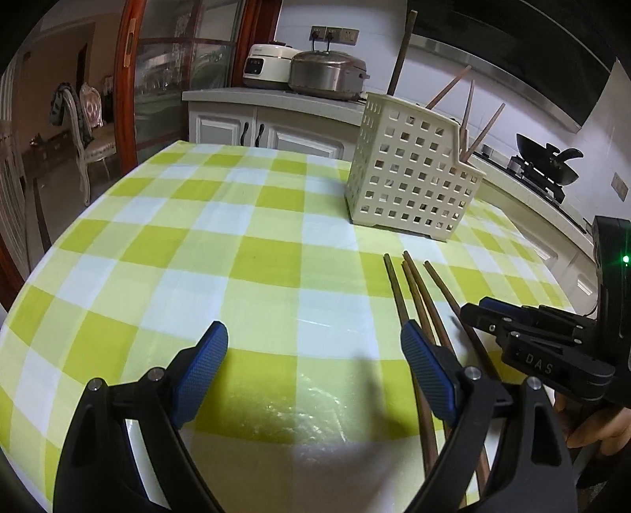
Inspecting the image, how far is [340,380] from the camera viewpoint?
0.456 feet

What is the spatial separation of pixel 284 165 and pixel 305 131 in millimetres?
354

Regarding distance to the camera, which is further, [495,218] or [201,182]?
[495,218]

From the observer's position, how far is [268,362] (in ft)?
0.461

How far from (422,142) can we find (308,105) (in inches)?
19.76

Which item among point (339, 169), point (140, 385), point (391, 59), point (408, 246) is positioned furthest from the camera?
point (391, 59)

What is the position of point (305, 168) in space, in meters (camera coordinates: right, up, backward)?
(-0.016, 0.152, -0.386)

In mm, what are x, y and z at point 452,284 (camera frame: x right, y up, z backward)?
(148, -26, -231)

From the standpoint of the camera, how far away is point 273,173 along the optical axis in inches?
13.75

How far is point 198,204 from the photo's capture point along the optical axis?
0.841 feet

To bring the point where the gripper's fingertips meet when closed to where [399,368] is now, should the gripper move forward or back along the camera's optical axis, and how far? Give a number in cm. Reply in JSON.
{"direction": "forward", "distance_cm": 2.0}

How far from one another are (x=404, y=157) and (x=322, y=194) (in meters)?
0.132

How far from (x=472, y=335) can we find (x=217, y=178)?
359 millimetres

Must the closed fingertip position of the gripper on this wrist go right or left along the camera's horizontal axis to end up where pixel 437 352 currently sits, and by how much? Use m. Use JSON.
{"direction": "right", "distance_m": 0.051}

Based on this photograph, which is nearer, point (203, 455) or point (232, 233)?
point (203, 455)

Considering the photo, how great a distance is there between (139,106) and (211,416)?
1157 mm

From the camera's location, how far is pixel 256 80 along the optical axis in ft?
2.747

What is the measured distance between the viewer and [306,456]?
0.327ft

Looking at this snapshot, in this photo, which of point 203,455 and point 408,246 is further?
point 408,246

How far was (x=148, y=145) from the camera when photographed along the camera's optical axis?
32.95 inches

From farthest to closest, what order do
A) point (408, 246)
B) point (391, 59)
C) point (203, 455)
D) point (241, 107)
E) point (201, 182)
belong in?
point (391, 59) → point (241, 107) → point (201, 182) → point (408, 246) → point (203, 455)

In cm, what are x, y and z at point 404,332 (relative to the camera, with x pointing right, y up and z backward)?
(4.6, -3.7, -11.6)

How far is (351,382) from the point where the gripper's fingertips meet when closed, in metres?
0.049

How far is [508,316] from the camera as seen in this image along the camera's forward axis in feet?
0.443

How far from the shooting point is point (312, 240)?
240 mm

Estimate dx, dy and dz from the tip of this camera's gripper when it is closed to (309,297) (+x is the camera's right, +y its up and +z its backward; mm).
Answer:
(-4, 6, -55)

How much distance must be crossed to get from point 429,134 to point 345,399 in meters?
0.239
